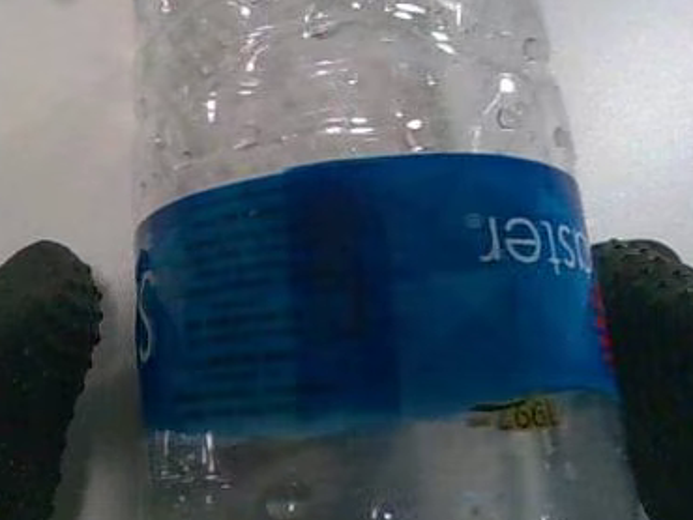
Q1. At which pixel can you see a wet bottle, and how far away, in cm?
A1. column 362, row 257, 7.6 cm

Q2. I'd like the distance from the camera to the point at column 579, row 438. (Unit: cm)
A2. 7.8

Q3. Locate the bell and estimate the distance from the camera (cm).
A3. not in frame

